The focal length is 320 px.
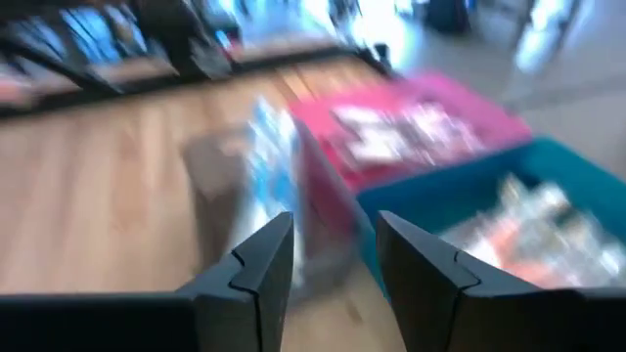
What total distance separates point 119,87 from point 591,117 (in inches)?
103.60

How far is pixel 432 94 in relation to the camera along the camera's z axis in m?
0.491

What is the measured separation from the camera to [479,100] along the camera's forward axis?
429 mm

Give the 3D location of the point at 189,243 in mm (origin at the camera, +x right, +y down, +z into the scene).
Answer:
(-131, 75, 340)

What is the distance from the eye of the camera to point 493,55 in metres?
2.846

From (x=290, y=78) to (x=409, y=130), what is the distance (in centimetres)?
30.6

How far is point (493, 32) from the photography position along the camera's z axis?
121.63 inches

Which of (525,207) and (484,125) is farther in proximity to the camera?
(484,125)

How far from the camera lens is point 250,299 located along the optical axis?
0.195 ft

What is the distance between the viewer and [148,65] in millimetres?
665

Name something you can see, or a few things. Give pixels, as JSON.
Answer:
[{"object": "clear bin", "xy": [217, 181]}]

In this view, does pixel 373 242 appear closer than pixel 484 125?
Yes

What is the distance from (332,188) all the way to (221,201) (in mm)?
146

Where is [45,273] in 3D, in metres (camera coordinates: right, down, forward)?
(-0.266, 0.099, 0.315)

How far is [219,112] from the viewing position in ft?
1.778

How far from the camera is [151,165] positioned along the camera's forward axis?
0.440 metres

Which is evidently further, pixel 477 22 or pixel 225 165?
pixel 477 22

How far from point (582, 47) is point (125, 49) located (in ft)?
12.780
